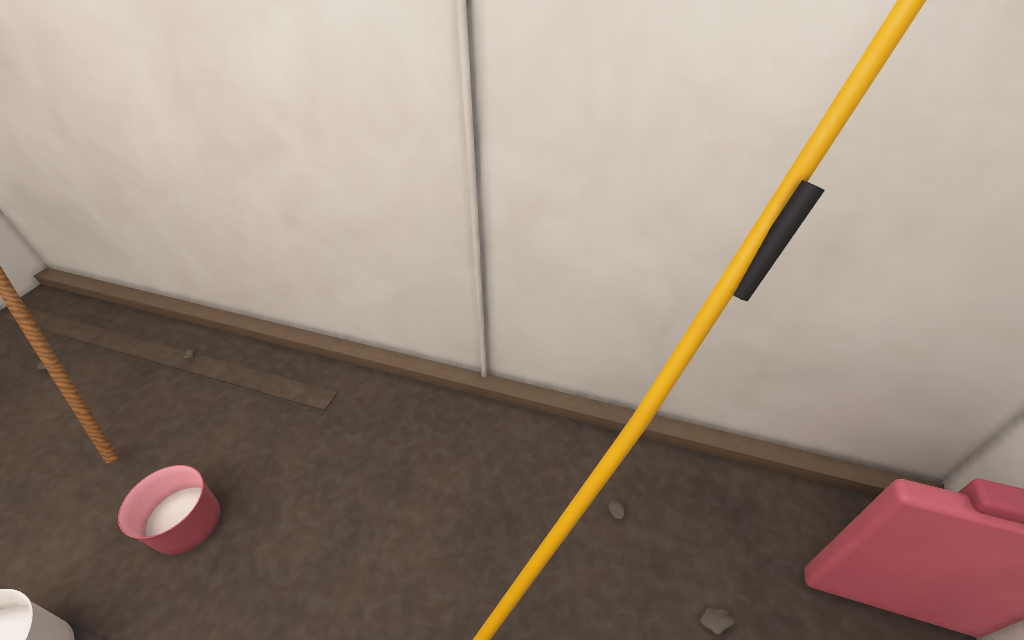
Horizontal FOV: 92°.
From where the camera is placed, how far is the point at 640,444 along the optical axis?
197.5 cm

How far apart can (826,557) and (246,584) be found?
5.960 ft

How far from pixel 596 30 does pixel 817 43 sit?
1.530ft

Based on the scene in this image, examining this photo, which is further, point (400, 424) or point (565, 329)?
point (400, 424)

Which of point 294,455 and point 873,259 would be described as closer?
point 873,259

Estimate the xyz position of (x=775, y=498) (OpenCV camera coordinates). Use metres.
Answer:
(0.952, 0.645, 1.803)

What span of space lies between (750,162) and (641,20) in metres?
0.432

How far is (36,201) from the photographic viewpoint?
2.402 metres

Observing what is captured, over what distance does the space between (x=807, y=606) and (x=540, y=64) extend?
1.774 metres

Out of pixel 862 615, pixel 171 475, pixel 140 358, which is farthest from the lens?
pixel 140 358

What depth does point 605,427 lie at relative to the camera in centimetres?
203.2

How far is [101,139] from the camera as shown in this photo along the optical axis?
1.953 metres

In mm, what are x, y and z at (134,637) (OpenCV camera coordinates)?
(-1161, 976, 1534)

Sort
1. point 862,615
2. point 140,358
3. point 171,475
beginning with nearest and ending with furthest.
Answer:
point 862,615
point 171,475
point 140,358

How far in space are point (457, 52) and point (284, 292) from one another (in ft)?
4.704

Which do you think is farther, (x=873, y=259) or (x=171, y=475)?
(x=171, y=475)

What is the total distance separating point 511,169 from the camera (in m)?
1.472

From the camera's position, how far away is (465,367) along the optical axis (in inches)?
87.08

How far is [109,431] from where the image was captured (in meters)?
2.078

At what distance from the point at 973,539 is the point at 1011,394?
0.540m

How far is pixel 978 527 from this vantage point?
1.153 meters

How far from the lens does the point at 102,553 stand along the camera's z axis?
1719 mm

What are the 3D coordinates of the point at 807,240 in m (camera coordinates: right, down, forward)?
(0.790, -0.213, 1.335)
